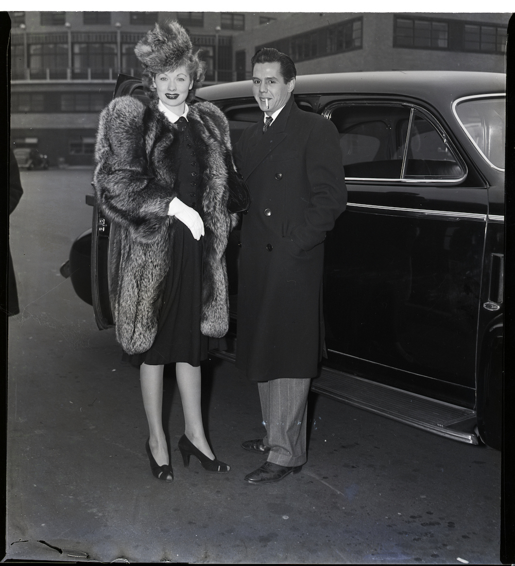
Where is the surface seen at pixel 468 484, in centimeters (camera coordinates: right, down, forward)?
(107, 101, 344)

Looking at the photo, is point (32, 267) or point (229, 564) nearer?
point (229, 564)

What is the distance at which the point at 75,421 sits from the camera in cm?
413

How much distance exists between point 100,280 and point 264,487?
1885 millimetres

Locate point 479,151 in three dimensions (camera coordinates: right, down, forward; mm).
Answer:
(1108, -658, 3414)

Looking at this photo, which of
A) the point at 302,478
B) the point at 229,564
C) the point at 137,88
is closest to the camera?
the point at 229,564

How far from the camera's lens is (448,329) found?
342 centimetres

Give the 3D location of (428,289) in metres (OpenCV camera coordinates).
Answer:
(0.86, 0.03, 3.45)

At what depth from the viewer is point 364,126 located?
408cm

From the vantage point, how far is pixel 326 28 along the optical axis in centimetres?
335

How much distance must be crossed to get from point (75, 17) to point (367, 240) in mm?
1871

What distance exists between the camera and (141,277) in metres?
3.24

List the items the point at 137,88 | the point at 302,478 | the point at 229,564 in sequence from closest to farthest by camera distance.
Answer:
the point at 229,564 < the point at 302,478 < the point at 137,88

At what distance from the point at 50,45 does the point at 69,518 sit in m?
2.32

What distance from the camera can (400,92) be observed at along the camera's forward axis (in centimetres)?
370

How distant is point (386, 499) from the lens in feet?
10.9

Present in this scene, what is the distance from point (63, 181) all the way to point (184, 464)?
1672 millimetres

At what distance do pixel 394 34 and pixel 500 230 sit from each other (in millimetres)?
1135

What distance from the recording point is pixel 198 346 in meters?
3.39

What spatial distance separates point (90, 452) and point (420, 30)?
2.80m

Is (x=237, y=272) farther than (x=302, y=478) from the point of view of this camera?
Yes

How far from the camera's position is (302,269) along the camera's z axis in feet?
10.9
